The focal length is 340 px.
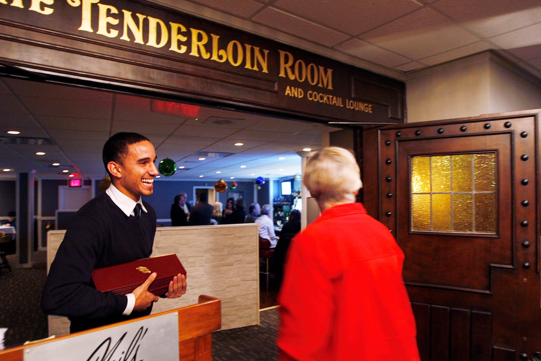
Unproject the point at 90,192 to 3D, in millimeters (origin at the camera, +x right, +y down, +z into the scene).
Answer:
(-8113, 555, 15369)

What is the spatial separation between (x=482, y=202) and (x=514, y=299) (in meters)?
0.67

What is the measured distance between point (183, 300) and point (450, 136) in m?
3.15

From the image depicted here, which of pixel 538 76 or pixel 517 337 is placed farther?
pixel 538 76

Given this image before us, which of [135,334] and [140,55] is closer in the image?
[135,334]

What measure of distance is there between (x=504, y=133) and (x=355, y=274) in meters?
1.97

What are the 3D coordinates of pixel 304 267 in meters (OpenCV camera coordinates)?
(0.11, 0.27, 1.06)

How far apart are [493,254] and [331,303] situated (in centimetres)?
190

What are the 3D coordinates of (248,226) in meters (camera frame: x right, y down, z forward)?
(-0.27, 0.57, 4.20)

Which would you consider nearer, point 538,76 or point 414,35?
point 414,35

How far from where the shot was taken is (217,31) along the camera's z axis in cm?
209

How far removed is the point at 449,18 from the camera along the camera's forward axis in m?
2.28

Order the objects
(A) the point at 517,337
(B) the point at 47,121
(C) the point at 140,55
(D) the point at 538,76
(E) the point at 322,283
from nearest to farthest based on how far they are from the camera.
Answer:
(E) the point at 322,283, (C) the point at 140,55, (A) the point at 517,337, (D) the point at 538,76, (B) the point at 47,121

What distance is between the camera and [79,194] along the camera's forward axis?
15.6m

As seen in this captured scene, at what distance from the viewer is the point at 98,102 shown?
12.7 ft

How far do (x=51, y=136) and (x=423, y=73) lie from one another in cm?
568

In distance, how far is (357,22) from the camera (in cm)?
229

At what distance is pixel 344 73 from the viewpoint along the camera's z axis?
2.75m

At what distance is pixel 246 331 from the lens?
4.00 m

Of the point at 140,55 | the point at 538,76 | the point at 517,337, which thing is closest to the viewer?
the point at 140,55

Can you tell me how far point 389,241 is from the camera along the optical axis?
1197 millimetres

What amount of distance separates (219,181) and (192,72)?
29.8 ft

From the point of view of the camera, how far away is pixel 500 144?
238cm
